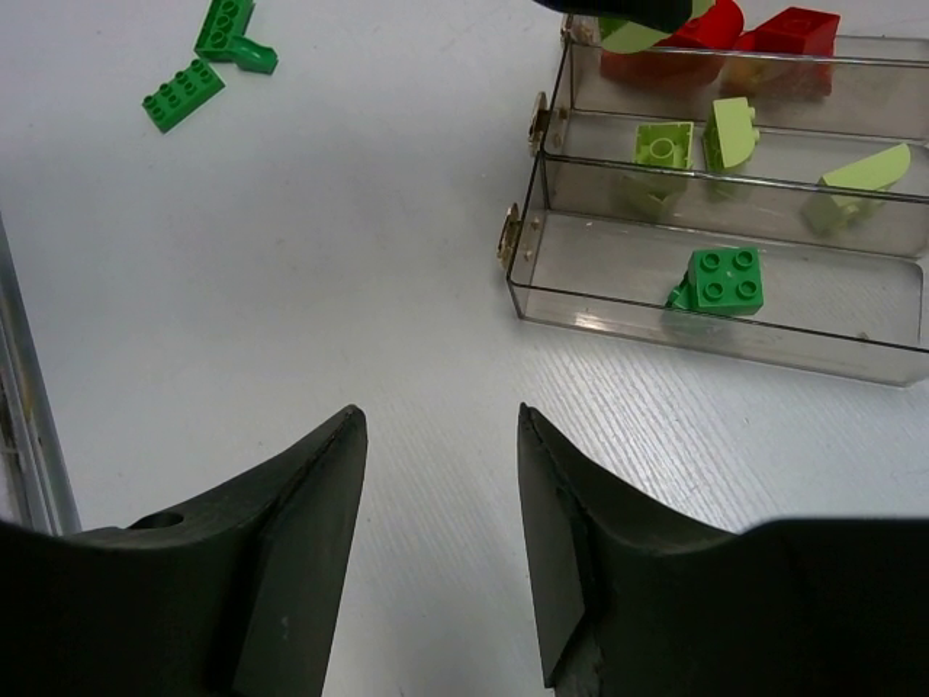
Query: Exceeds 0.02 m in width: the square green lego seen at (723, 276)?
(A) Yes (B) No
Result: A
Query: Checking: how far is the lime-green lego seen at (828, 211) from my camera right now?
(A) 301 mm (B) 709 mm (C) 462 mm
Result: A
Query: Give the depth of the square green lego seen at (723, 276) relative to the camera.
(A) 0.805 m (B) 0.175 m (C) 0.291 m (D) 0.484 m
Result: C
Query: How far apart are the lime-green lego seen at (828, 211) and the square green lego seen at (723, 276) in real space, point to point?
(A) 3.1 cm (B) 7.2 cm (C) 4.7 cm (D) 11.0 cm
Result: B
